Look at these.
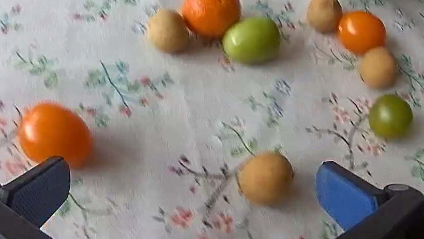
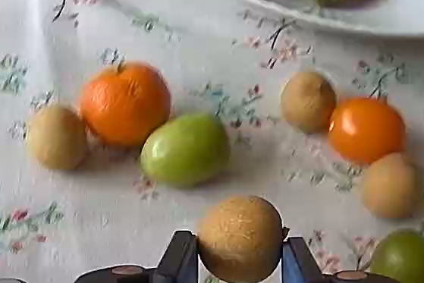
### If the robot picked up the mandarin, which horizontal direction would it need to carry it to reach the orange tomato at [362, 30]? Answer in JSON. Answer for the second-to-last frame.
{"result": "right"}

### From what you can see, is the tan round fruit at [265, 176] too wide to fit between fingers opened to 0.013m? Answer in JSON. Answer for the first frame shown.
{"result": true}

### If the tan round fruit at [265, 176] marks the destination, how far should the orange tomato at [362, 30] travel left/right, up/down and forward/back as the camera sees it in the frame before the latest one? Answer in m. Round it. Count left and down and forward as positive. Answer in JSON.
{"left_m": 0.08, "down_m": 0.08, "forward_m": -0.07}

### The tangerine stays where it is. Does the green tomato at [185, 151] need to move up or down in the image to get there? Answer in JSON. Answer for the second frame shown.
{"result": "up"}

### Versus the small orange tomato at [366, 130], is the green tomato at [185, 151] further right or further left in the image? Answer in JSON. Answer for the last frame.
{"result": "left"}

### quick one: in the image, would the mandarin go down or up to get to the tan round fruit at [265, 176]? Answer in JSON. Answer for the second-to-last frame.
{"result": "down"}

